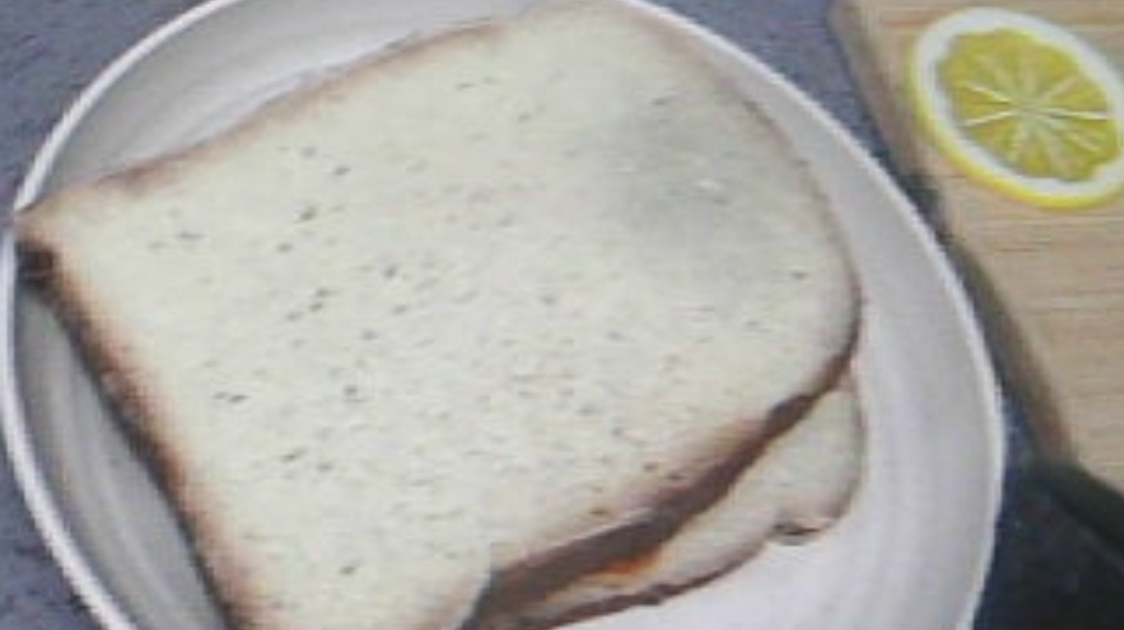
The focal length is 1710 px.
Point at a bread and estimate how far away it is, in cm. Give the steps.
Position in the image: (453, 327)
Opposite edges: (165, 490), (785, 143)
Span in the image = √((785 − 165)² + (490 − 143)²) = 710 px
True span ≈ 13.7 cm
Distance from the camera = focal length × true span ÷ span in the image = 1710 × 13.7 ÷ 710 = 33.0 cm
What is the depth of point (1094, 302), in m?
0.39
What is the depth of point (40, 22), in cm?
39.0
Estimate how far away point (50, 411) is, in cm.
31.8
